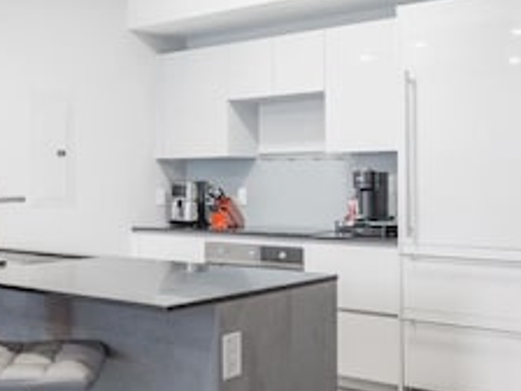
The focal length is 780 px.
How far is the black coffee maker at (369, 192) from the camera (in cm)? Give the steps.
Edge pixels: (370, 169), (370, 222)
Physical size ≈ 33.4 cm
Size in the image = 222 - 169 = 53 px
Distance = focal length * physical size / size in the image = 780 * 33.4 / 53 = 491.5 cm
